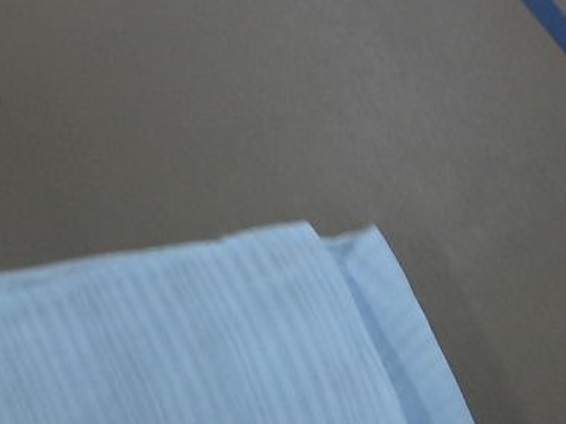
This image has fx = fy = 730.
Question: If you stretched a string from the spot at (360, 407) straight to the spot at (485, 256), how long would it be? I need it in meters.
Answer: Approximately 0.067 m.

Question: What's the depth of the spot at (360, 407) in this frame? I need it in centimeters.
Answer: Approximately 22.8 cm.

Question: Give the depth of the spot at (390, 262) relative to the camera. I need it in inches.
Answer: Approximately 9.5 in.

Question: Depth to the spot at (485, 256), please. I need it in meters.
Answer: Approximately 0.247 m.

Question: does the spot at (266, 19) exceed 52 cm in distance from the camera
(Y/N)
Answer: N.

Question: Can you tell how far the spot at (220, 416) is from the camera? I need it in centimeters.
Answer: Approximately 24.4 cm.

